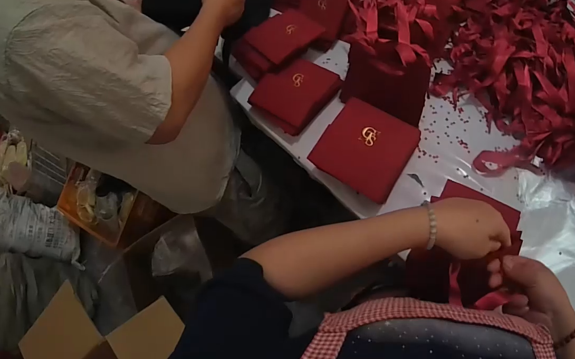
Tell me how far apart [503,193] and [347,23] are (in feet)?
1.711

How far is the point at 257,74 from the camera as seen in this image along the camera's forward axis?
682 millimetres

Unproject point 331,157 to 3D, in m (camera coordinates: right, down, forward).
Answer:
(0.072, -0.035, 0.530)

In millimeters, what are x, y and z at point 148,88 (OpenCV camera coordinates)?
(-169, -108, 354)

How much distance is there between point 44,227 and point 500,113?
2.292 metres

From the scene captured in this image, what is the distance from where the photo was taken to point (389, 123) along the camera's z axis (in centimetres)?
52.6

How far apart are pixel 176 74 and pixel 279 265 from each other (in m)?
0.280

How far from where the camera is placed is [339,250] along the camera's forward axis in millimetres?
312

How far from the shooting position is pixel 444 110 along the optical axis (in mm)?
552

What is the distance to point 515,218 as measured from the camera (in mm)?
424

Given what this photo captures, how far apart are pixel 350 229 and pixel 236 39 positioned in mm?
630

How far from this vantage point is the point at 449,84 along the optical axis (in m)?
0.557

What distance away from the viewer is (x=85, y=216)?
1485 mm

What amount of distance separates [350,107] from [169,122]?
1.006 ft

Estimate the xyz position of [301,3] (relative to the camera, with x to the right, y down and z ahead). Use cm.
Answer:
(3.4, -44.3, 73.0)

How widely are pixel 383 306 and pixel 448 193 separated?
277 mm

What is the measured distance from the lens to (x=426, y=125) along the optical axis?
555mm

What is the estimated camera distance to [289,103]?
2.003 feet
